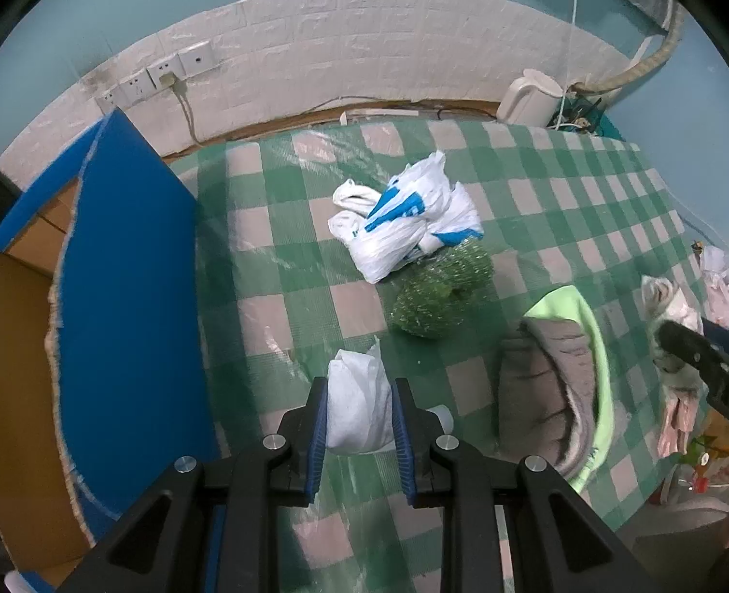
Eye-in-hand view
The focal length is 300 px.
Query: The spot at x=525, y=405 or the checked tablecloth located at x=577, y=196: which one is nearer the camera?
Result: spot at x=525, y=405
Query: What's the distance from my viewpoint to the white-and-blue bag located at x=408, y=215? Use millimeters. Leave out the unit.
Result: 166
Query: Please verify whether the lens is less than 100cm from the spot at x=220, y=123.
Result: Yes.
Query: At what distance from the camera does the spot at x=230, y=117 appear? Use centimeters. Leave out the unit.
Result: 63.3
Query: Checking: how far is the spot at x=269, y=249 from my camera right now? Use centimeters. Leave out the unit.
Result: 18.8
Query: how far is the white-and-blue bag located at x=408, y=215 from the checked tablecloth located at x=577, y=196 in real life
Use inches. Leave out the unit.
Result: 8.8
